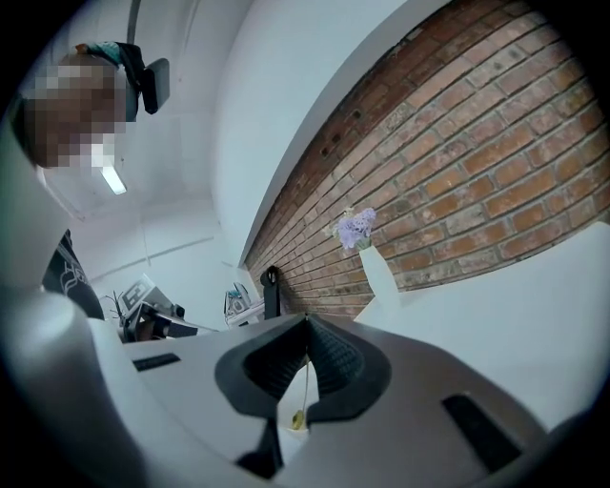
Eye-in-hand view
I'd like to know which is nearer the camera: the spot at (x=265, y=291) or the spot at (x=196, y=147).
=> spot at (x=265, y=291)
What is the true 3D distance from the spot at (x=183, y=184) to the spot at (x=228, y=306) in feet? No need to be exact. Digits only.
=> 8
Between the spot at (x=401, y=125) and the spot at (x=183, y=184), which is nearer the lens?
=> spot at (x=401, y=125)
Give the depth of the spot at (x=228, y=306) relative to the camera. Give it in feet. No need to be exact. Digits only.
=> 5
Farther one, the spot at (x=300, y=128) or the spot at (x=434, y=284)?
=> spot at (x=300, y=128)
Not the pixel distance, the real one: how far is the spot at (x=401, y=125) from the spot at (x=265, y=291) in feet? No need to be exact. Digits only.
=> 5
How long would a straight line from the spot at (x=196, y=147) to the spot at (x=300, y=128) be in feet? No need to be exact. Digits only.
=> 7
